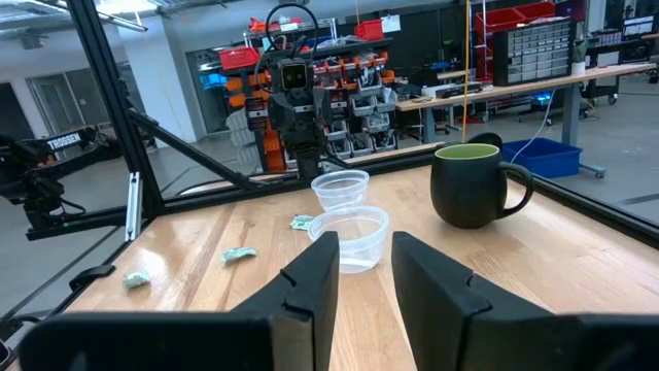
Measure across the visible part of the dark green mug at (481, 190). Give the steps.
Actual span ≈ 12.2 cm
Opposite edges: (481, 143), (481, 226)
Apparent span = 226 - 143 = 83 px
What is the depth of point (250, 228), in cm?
59.8
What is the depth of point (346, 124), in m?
2.414
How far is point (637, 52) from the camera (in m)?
4.625
